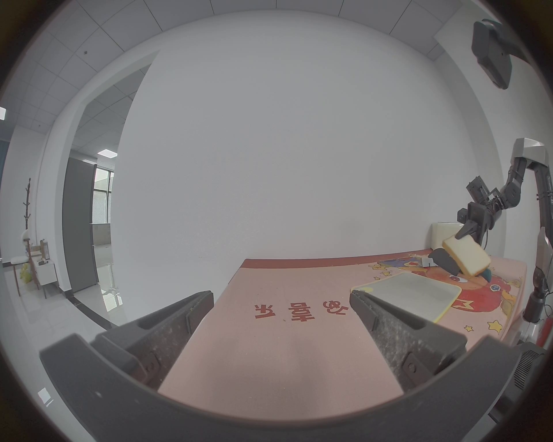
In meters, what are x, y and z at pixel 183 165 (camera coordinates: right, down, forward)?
(-0.430, -0.251, 0.587)

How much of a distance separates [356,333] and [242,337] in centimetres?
16.9

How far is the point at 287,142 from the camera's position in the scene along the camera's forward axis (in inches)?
23.79

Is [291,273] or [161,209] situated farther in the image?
[161,209]

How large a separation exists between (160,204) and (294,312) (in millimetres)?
720

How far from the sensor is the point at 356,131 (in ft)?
2.005

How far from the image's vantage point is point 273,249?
0.614m

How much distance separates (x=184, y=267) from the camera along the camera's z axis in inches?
23.64

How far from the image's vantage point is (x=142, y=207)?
58.7cm

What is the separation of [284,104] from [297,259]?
0.707 metres

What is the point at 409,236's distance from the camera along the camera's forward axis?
0.642 meters

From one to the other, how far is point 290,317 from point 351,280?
23.7cm

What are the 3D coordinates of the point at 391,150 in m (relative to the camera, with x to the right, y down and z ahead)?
(0.584, -0.368, 0.625)

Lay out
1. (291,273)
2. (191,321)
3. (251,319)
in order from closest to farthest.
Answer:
(191,321), (251,319), (291,273)

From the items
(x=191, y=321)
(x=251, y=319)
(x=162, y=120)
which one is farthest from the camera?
(x=162, y=120)

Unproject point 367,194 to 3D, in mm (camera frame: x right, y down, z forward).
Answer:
(409, -122, 629)

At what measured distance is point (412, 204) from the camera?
2.101 feet

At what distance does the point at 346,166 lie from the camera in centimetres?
62.1

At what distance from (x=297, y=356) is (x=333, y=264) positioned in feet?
1.408

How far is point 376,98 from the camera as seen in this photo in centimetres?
60.5

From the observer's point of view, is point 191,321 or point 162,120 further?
point 162,120

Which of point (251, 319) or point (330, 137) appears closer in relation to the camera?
point (251, 319)

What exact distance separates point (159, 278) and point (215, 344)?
0.681 metres
